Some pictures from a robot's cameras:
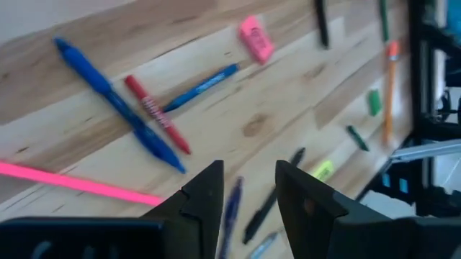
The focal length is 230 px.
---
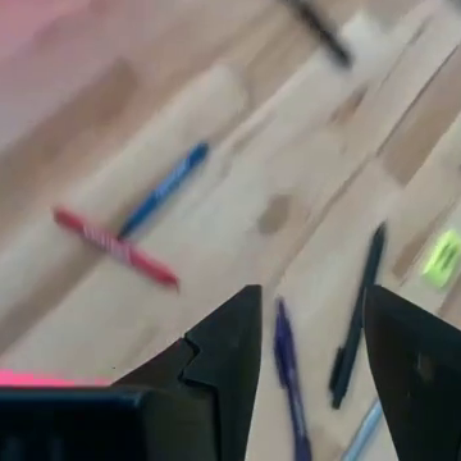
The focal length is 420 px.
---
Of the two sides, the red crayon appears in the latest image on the left.
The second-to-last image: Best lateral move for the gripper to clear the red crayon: right.
